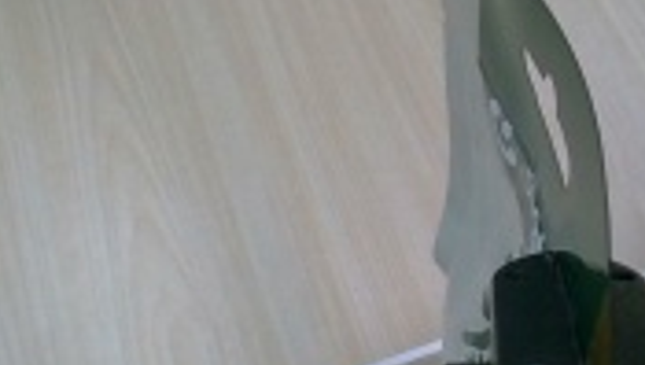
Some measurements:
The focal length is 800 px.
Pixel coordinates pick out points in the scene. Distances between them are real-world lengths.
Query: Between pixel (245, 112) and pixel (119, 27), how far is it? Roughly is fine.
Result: 78 mm
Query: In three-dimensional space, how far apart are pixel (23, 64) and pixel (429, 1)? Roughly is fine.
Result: 185 mm
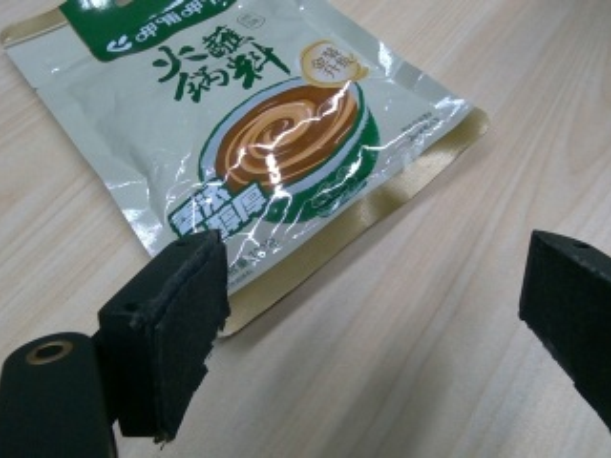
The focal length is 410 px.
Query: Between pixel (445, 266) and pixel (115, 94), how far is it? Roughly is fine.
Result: 153 mm
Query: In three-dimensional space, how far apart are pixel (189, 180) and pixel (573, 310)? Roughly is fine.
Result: 126 mm
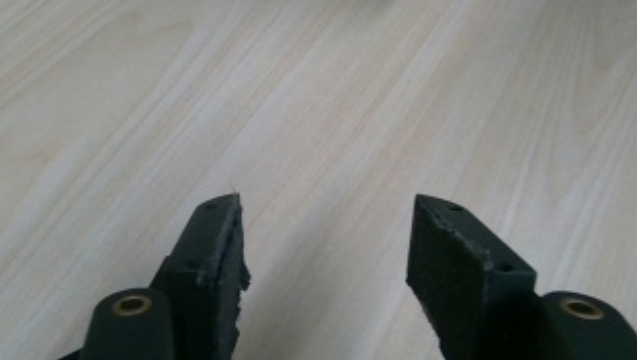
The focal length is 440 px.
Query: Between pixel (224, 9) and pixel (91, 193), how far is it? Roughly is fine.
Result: 101 mm
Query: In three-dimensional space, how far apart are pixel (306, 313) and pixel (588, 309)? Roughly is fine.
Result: 92 mm
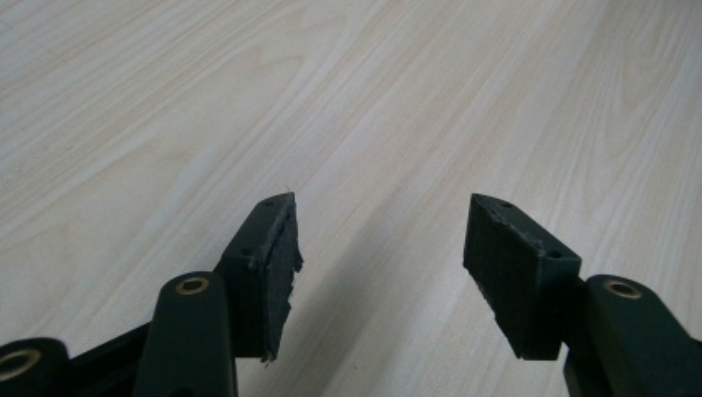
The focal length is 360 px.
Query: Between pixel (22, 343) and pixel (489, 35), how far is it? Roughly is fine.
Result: 247 mm
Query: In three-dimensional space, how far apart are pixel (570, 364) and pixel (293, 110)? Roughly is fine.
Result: 151 mm
